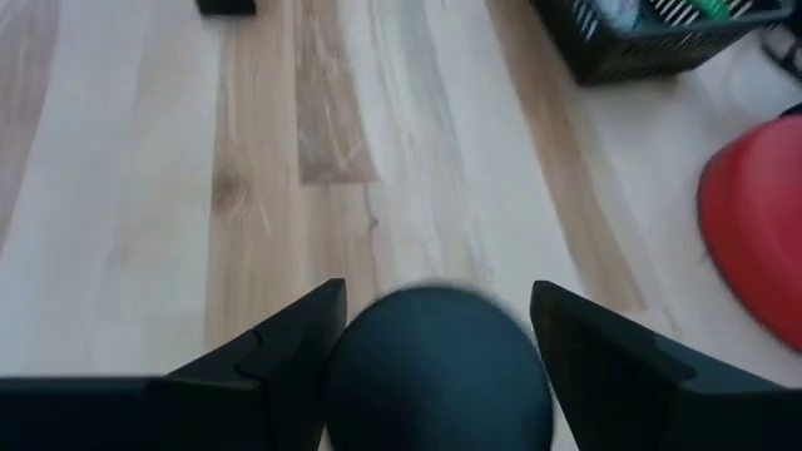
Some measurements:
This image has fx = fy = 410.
Q1. How far must I translate sideways so my jaws align with the black tape roll?
A1. Left by 0.4 centimetres.

